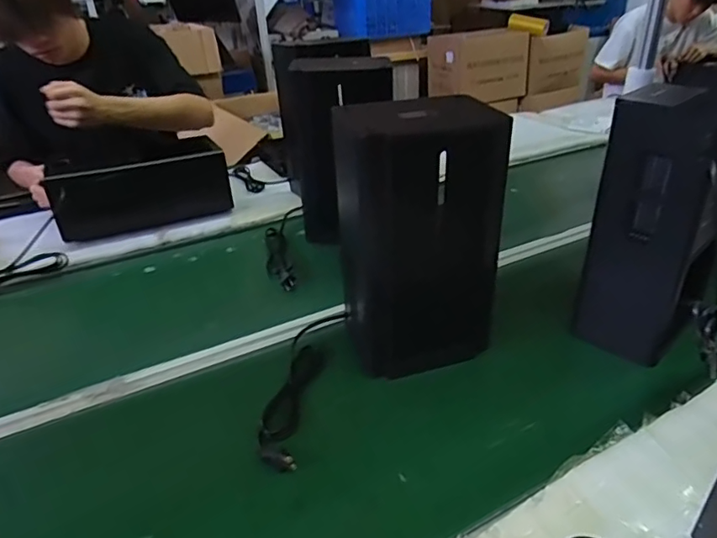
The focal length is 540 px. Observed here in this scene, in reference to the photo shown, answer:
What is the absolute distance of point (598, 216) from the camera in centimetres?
75.3

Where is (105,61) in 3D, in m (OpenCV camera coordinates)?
(-0.638, -0.525, 1.405)

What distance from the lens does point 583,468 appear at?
574 millimetres

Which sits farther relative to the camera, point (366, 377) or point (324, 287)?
point (324, 287)

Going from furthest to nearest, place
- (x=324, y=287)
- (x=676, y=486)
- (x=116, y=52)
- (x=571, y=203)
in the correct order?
(x=116, y=52) → (x=571, y=203) → (x=324, y=287) → (x=676, y=486)

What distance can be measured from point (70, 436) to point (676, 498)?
725mm

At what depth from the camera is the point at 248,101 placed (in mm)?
2321

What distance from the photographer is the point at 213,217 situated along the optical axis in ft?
4.026

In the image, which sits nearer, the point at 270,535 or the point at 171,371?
the point at 270,535

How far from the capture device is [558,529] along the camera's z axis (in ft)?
1.686

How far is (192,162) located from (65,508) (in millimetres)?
737

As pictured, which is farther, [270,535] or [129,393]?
[129,393]

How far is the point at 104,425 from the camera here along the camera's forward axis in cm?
73.8

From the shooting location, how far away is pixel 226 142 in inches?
71.40

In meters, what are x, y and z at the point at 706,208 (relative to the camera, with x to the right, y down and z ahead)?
(0.403, -0.071, 0.597)

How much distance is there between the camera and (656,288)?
71.2 centimetres

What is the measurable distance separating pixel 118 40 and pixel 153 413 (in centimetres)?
105.4

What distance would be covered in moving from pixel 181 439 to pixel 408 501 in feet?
1.158

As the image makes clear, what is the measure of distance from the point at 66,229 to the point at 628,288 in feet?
3.487

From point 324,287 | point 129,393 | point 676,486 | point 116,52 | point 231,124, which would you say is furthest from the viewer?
point 231,124

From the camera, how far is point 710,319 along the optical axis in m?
0.588

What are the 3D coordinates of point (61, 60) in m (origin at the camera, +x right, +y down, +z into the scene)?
(-0.702, -0.496, 1.324)

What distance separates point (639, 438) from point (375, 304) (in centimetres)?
35.4
